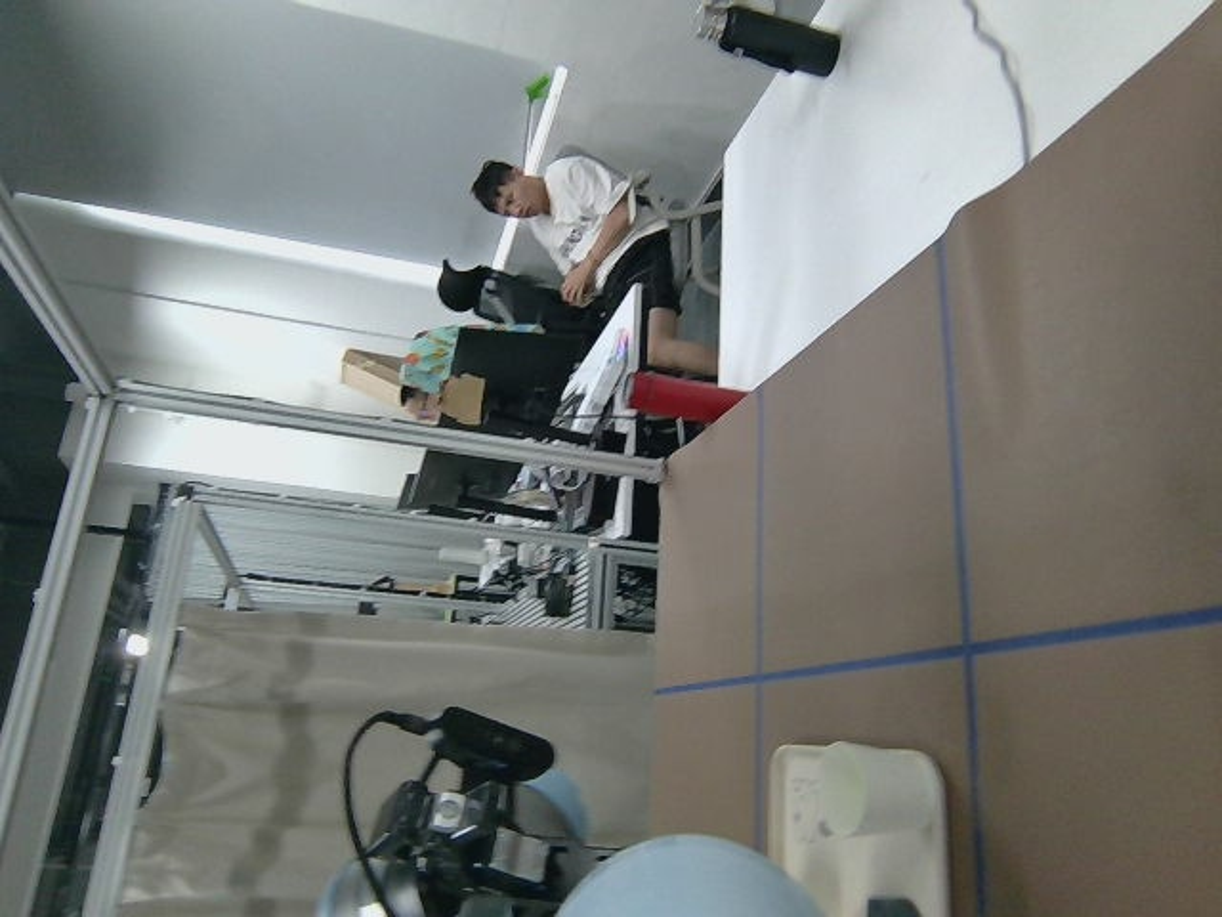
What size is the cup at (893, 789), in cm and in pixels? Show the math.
Physical span ≈ 9.9 cm
Edge pixels: (821, 789), (938, 789)
Apparent span = 938 - 821 = 117 px
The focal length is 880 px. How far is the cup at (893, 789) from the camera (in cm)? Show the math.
Distance = focal length * physical span / apparent span = 880 * 9.9 / 117 = 74.5 cm
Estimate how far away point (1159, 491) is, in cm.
59.1
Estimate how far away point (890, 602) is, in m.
0.872
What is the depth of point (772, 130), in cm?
160.7
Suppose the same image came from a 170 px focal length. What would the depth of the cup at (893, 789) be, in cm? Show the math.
Distance = focal length * physical span / apparent span = 170 * 9.9 / 117 = 14.4 cm
